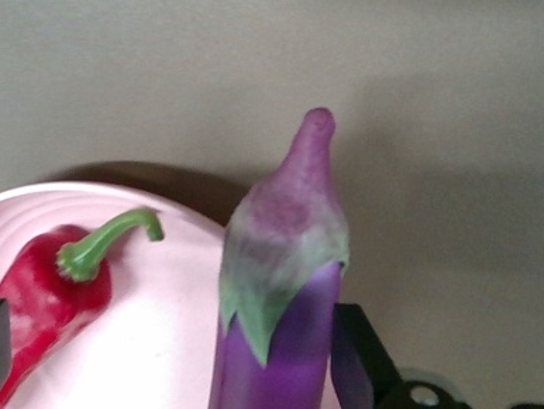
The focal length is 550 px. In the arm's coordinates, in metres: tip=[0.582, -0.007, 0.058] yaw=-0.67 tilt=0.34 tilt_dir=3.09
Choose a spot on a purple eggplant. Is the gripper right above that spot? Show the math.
Purple eggplant: pixel (283, 263)
Spot straight below the gripper: (218, 249)
Gap right in the image ≈ 0.034 m
Gap up in the image ≈ 0.033 m (measured in the arm's xy plane; from this camera angle, the point appears below the landing spot)
Image right, in the arm's axes = (cos(yaw), sin(yaw)) = (cos(-0.67), sin(-0.67)) = (0.784, -0.621)
Image up, in the arm's axes = (-sin(yaw), cos(yaw)) = (0.621, 0.784)
Move = gap right × image right + gap up × image up = 0.034 × (0.784, -0.621) + 0.033 × (0.621, 0.784) = (0.047, 0.005) m
Target = tip + move = (0.582, -0.007) + (0.047, 0.005) = (0.629, -0.002) m
Distance to move = √(0.047² + 0.005²) = 0.047 m
Lined up (within 0.02 m)? 0.047 ≥ 0.02, so no
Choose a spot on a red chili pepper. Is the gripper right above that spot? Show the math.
Red chili pepper: pixel (55, 288)
Spot straight below the gripper: (218, 249)
Gap right in the image ≈ -0.058 m
Gap up in the image ≈ -0.010 m
Image right, in the arm's axes = (cos(yaw), sin(yaw)) = (cos(-0.67), sin(-0.67)) = (0.784, -0.621)
Image up, in the arm's axes = (-sin(yaw), cos(yaw)) = (0.621, 0.784)
Move = gap right × image right + gap up × image up = -0.058 × (0.784, -0.621) + (-0.010) × (0.621, 0.784) = (-0.052, 0.028) m
Target = tip + move = (0.582, -0.007) + (-0.052, 0.028) = (0.530, 0.021) m
Distance to move = √((-0.052)² + 0.028²) = 0.059 m
Lined up (within 0.02 m)? 0.059 ≥ 0.02, so no
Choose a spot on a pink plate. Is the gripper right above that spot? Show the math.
Pink plate: pixel (119, 394)
Spot straight below the gripper: (218, 249)
Gap right in the image ≈ -0.051 m
Gap up in the image ≈ -0.085 m
Image right, in the arm's axes = (cos(yaw), sin(yaw)) = (cos(-0.67), sin(-0.67)) = (0.784, -0.621)
Image up, in the arm's axes = (-sin(yaw), cos(yaw)) = (0.621, 0.784)
Move = gap right × image right + gap up × image up = -0.051 × (0.784, -0.621) + (-0.085) × (0.621, 0.784) = (-0.093, -0.035) m
Target = tip + move = (0.582, -0.007) + (-0.093, -0.035) = (0.489, -0.042) m
Distance to move = √((-0.093)² + (-0.035)²) = 0.099 m
Lined up (within 0.02 m)? 0.099 ≥ 0.02, so no
